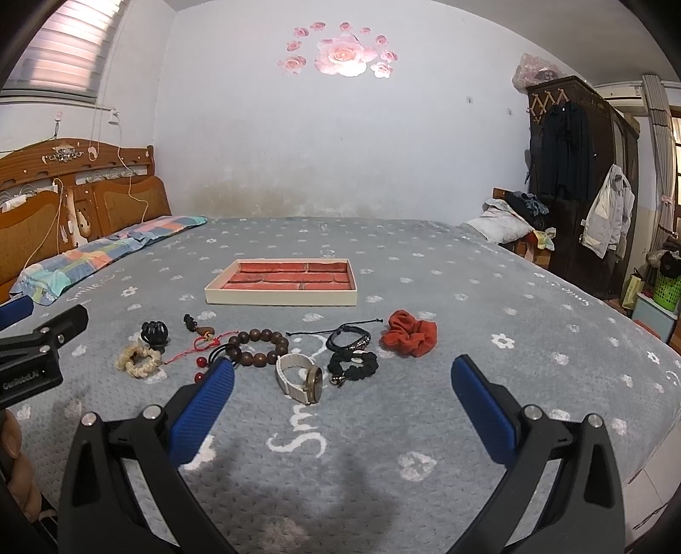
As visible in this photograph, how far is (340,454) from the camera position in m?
0.215

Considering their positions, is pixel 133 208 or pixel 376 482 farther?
pixel 133 208

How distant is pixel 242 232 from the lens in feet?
4.224

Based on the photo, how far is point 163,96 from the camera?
52.30 inches

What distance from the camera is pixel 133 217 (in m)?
1.205

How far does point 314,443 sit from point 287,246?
876 mm

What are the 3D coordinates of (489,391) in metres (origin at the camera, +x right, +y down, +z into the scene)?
(0.054, 0.041, 0.078)

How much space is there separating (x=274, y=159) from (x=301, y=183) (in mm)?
263

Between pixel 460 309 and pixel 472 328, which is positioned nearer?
pixel 472 328

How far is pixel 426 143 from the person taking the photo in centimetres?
163.5

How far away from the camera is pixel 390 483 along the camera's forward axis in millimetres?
181

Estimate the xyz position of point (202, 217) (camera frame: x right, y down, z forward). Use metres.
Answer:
(-0.899, -0.407, 1.497)

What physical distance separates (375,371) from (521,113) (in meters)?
2.464

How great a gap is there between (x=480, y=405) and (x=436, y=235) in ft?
4.412

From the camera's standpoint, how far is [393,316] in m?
0.402

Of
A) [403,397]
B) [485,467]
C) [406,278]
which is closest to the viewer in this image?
[485,467]

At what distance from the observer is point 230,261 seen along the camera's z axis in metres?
0.819

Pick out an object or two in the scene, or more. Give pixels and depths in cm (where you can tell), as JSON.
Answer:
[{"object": "cream scrunchie", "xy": [138, 360]}, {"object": "white watch", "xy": [297, 376], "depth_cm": 32.5}, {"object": "rust scrunchie", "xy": [408, 338], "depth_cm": 37.3}, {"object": "wooden bead bracelet", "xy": [255, 347]}, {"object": "black scrunchie", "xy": [353, 364], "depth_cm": 35.8}]
